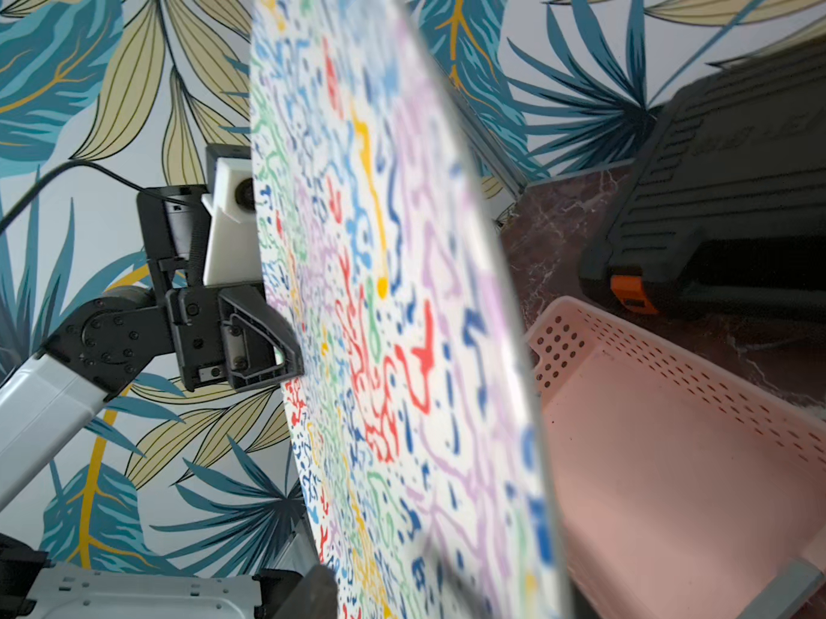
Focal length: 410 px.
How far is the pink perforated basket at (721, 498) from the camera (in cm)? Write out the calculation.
Physical size: about 29.8 cm
Edge pixels: (529, 333), (801, 605)
Size in pixels = sqrt((801 - 529)^2 + (605 - 333)^2) = 385 px
Distance = focal length * physical size / size in pixels = 410 * 29.8 / 385 = 31.7 cm
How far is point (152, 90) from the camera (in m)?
0.562
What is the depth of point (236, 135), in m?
0.621
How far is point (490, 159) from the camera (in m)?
0.833
